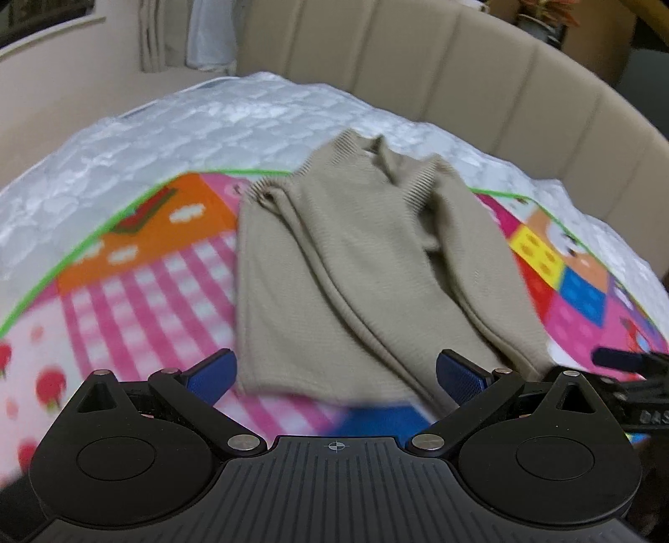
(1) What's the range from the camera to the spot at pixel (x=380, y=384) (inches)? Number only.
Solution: 8.4
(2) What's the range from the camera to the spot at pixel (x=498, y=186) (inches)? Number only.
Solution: 20.4
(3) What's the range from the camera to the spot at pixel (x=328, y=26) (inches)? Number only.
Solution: 22.3
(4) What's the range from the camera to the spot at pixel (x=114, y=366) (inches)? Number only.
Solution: 6.3
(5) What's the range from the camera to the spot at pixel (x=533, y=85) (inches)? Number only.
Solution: 19.1
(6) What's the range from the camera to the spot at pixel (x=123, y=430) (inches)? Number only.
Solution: 2.2
